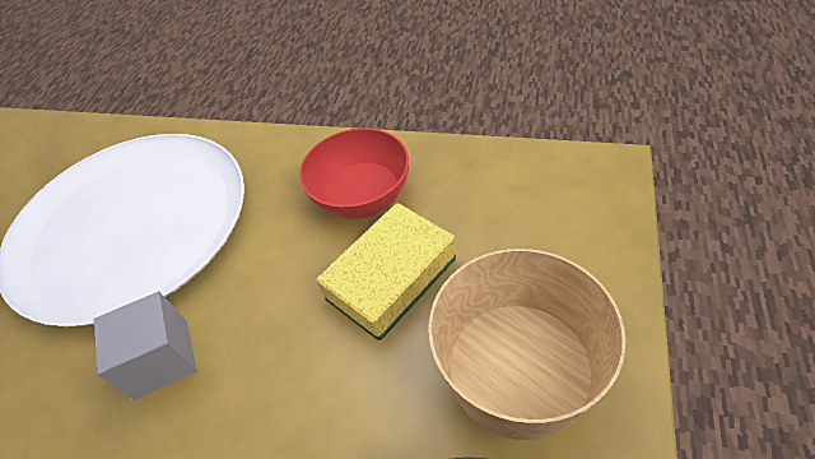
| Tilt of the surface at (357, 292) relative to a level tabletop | 0 degrees |
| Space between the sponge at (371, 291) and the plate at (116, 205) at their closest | 4 inches |
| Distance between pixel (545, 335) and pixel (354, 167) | 10 inches |
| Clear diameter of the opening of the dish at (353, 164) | 4 inches |
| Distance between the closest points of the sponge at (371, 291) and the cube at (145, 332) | 4 inches |
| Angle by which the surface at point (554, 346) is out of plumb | 90 degrees |
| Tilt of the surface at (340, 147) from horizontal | 70 degrees |
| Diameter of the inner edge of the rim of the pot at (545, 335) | 5 inches |
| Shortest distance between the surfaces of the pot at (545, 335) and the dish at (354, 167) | 5 inches |
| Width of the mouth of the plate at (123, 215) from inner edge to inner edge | 9 inches |
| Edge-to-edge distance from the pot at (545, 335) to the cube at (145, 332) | 7 inches |
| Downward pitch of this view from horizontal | 51 degrees |
